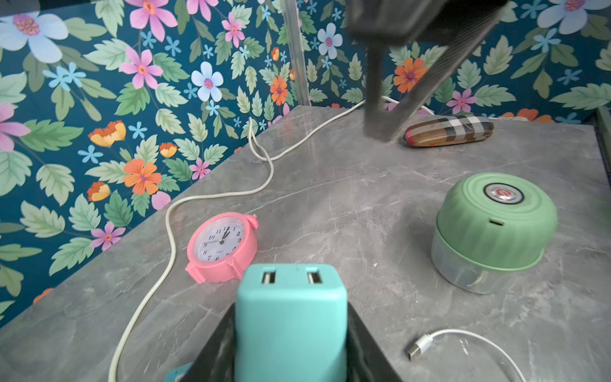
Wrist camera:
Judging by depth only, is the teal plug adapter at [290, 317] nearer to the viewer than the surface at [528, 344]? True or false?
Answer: true
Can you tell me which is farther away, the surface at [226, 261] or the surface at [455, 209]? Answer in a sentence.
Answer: Of the surface at [226, 261] and the surface at [455, 209], the more remote from the camera is the surface at [226, 261].
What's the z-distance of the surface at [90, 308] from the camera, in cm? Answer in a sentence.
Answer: The picture puts the surface at [90, 308] at a depth of 34 cm.
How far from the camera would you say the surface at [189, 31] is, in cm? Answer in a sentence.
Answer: From the viewpoint of this photo, the surface at [189, 31] is 48 cm away.
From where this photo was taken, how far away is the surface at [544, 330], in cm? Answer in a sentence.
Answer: The z-distance from the camera to the surface at [544, 330] is 21 cm.
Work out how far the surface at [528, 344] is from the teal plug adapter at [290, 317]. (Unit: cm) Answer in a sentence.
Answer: The direct distance between the surface at [528, 344] and the teal plug adapter at [290, 317] works out to 29 cm.
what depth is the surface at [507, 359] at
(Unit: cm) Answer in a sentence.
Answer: The camera sees the surface at [507, 359] at a depth of 20 cm.
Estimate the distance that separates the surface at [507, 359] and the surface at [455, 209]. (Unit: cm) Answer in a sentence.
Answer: Going straight from the surface at [507, 359] to the surface at [455, 209] covers 14 cm.
